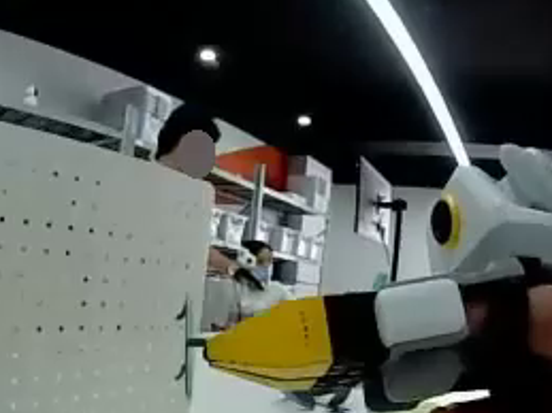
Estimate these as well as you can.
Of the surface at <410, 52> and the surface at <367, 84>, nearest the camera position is the surface at <410, 52>.
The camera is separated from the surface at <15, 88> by 9 feet.
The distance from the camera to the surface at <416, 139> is 17 feet.
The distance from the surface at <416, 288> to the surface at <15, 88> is 11 feet.
